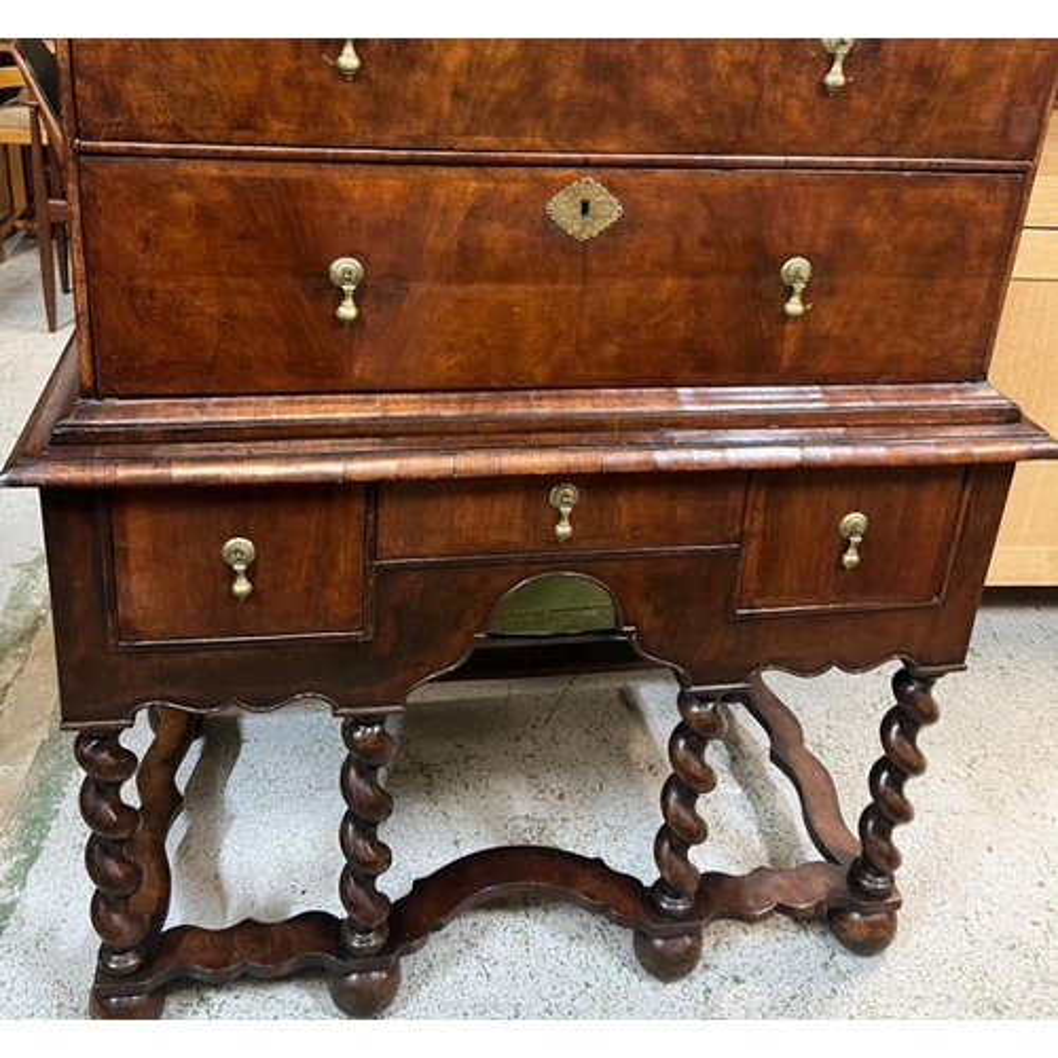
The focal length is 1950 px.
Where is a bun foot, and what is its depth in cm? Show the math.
Pixel: (669, 955)
Opposite edges: (635, 955), (701, 953)
Apparent span = sqrt((701 - 635)^2 + (955 - 953)^2) = 66 px
True span ≈ 7.5 cm
Distance from the camera = focal length * true span / apparent span = 1950 * 7.5 / 66 = 221.6 cm
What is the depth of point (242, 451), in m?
1.827
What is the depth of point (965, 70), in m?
1.834
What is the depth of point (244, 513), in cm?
187.0
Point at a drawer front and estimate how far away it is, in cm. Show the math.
Pixel: (534, 280)
Opposite edges: (89, 280), (1004, 274)
Apparent span = sqrt((1004 - 89)^2 + (280 - 274)^2) = 915 px
True span ≈ 86.9 cm
Distance from the camera = focal length * true span / apparent span = 1950 * 86.9 / 915 = 185.2 cm
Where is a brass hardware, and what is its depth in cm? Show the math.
Pixel: (585, 208)
Opposite edges: (549, 212), (623, 206)
Apparent span = sqrt((623 - 549)^2 + (212 - 206)^2) = 74 px
True span ≈ 7.0 cm
Distance from the camera = focal length * true span / apparent span = 1950 * 7.0 / 74 = 184.5 cm
